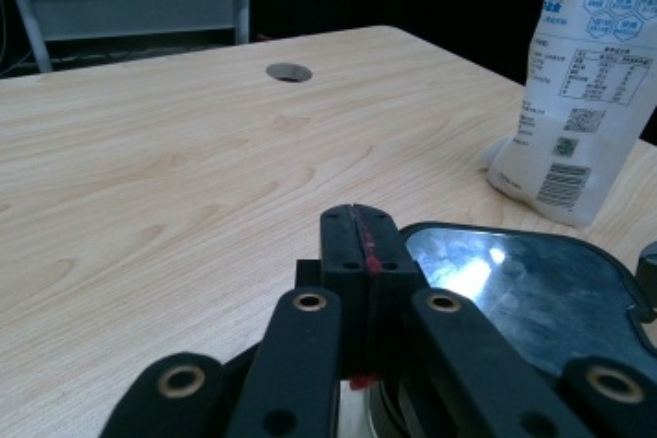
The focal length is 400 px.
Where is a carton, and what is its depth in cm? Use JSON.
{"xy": [587, 98], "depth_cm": 24.0}
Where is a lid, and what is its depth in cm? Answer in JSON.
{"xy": [519, 293], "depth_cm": 10.1}
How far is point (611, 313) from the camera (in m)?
0.10
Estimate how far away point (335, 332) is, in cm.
6.3
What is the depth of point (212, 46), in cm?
162.2
